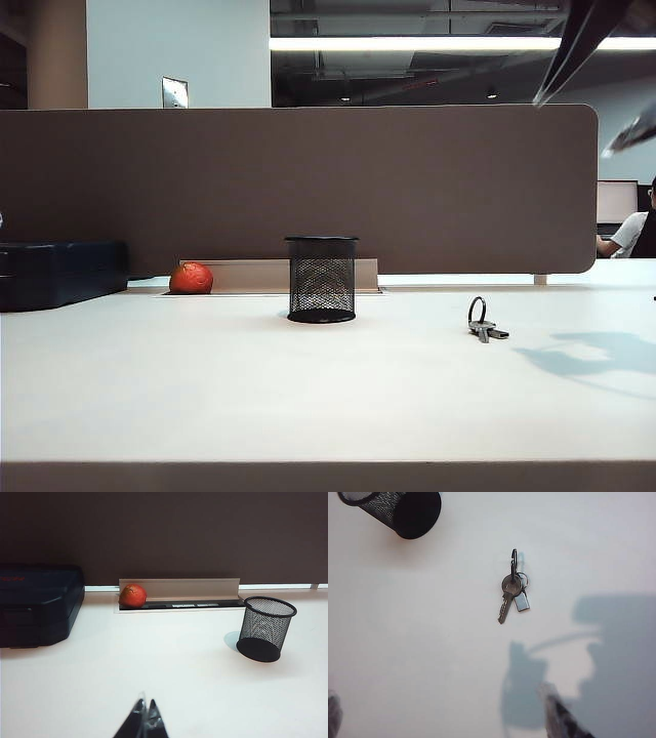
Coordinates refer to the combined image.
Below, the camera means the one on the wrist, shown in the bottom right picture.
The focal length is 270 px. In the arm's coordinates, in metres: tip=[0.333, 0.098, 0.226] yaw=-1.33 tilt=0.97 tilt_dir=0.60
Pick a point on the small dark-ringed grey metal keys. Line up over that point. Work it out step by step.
Small dark-ringed grey metal keys: at (512, 588)
Going straight down, the gripper lands at: (550, 695)
Gap right in the image: about -0.029 m
Gap up in the image: about 0.105 m
Image right, in the arm's axes = (cos(yaw), sin(yaw)) = (cos(-1.33), sin(-1.33)) = (0.238, -0.971)
Image up, in the arm's axes = (-sin(yaw), cos(yaw)) = (0.971, 0.238)
Move = gap right * image right + gap up * image up = -0.029 * (0.238, -0.971) + 0.105 * (0.971, 0.238) = (0.095, 0.053) m
Goal = tip + move = (0.333, 0.098) + (0.095, 0.053) = (0.428, 0.151) m
Distance to move = sqrt(0.095^2 + 0.053^2) = 0.109 m
Lined up before moving (within 0.02 m)? 0.109 >= 0.02, so no
